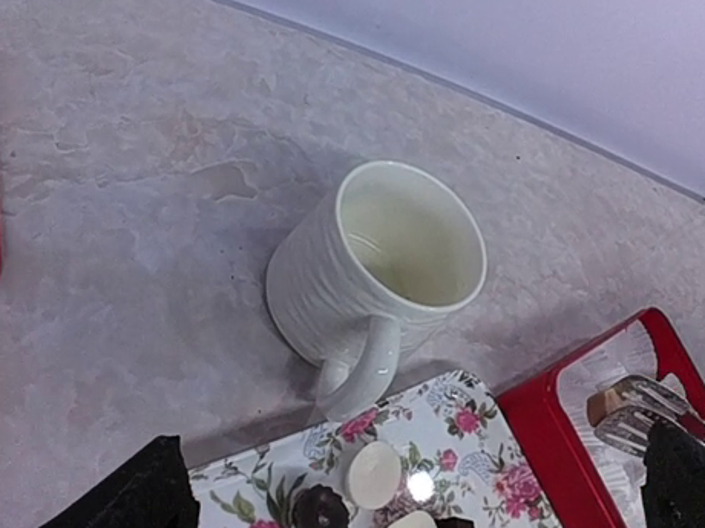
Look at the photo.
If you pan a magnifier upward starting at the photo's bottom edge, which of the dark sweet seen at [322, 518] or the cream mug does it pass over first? the dark sweet
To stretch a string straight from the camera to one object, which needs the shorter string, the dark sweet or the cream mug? the dark sweet
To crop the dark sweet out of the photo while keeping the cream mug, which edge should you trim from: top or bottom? bottom
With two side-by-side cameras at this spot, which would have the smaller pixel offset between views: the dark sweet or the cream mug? the cream mug
